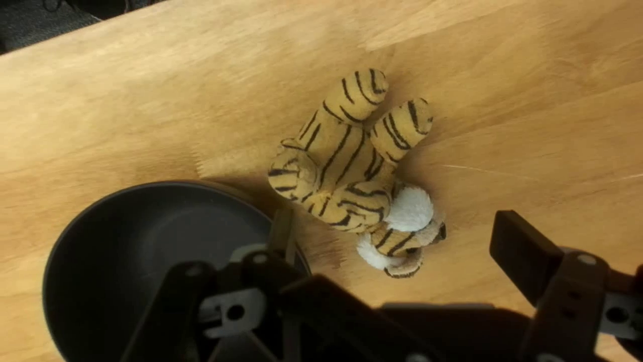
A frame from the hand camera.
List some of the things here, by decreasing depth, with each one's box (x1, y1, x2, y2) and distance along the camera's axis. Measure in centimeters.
1. black bowl: [43, 182, 271, 362]; 26.6 cm
2. tiger plush toy: [268, 69, 446, 278]; 21.1 cm

